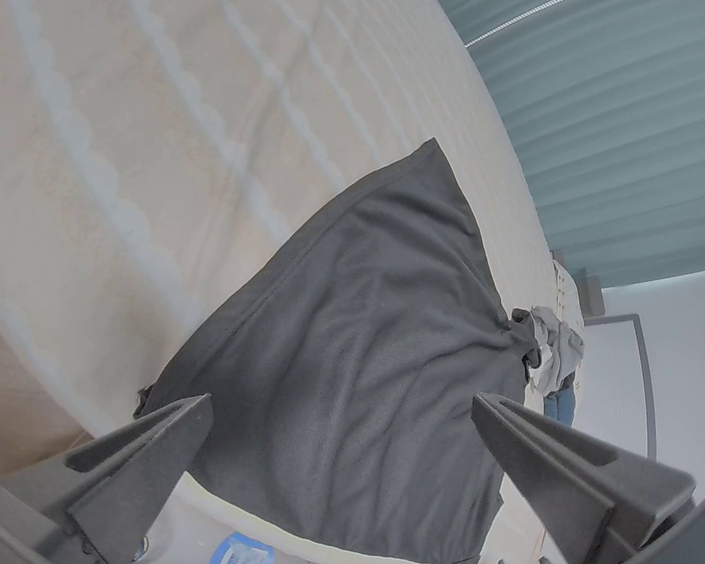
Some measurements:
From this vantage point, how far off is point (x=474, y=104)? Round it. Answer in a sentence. The z-distance from the camera to point (x=474, y=104) is 66 cm.
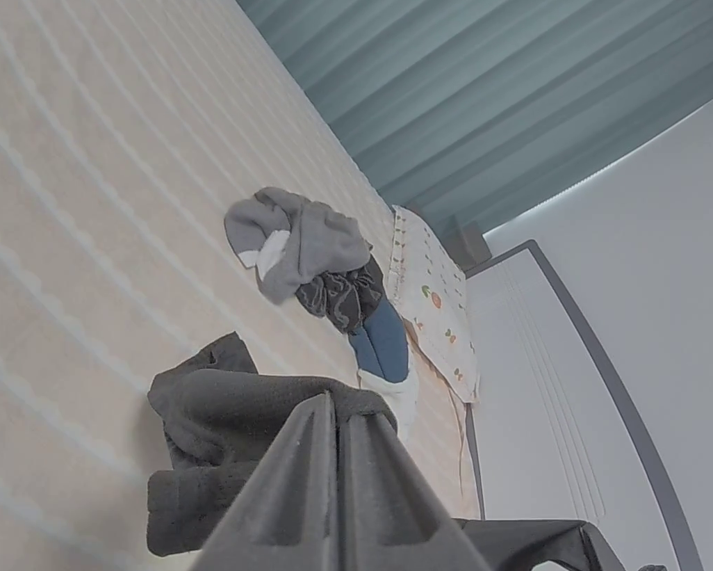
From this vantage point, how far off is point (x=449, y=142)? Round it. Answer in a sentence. The z-distance from the camera to point (x=449, y=142) is 157 cm.
